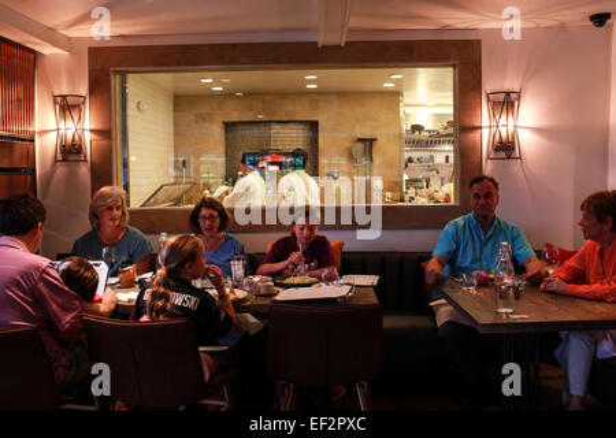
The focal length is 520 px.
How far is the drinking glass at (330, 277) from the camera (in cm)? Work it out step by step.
Edge pixels: (320, 276), (339, 276)
Real size ≈ 10.8 cm
Apparent size = 339 - 320 = 19 px
Depth = focal length × real size / apparent size = 520 × 10.8 / 19 = 295.6 cm
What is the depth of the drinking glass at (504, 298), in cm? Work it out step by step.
Edge pixels: (504, 282), (506, 314)
Real size ≈ 14.2 cm
Apparent size = √((506 - 504)² + (314 - 282)²) = 32 px
Depth = focal length × real size / apparent size = 520 × 14.2 / 32 = 230.8 cm
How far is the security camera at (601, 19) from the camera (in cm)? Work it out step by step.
Edge pixels: (588, 18), (612, 16)
Real size ≈ 19.4 cm
Apparent size = √((612 - 588)² + (18 - 16)²) = 24 px
Depth = focal length × real size / apparent size = 520 × 19.4 / 24 = 420.3 cm
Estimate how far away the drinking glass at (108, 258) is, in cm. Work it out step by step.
Edge pixels: (107, 245), (110, 270)
Real size ≈ 14.4 cm
Apparent size = √((110 - 107)² + (270 - 245)²) = 25 px
Depth = focal length × real size / apparent size = 520 × 14.4 / 25 = 299.5 cm
